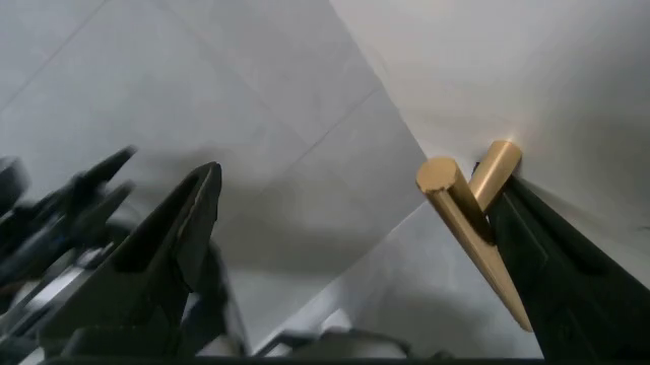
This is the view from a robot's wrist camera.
Q1. How far from the camera would you say point (85, 15) is? Round it. Tell me briefly.
A1. Point (85, 15) sits 45 cm from the camera.

Q2. What depth does the camera see point (171, 137) at? Round it. Tell me briefly.
A2. The camera depth at point (171, 137) is 60 cm.

Q3. What's the as-the-crow-flies distance from point (253, 150) to point (341, 50)? Round it. Use a full sentence.
A3. In the real scene, point (253, 150) and point (341, 50) are separated by 25 cm, point to point.

Q4. What's the camera's distance to point (341, 50)? Round it. Tell me briefly.
A4. Point (341, 50) appears at a camera distance of 56 cm.

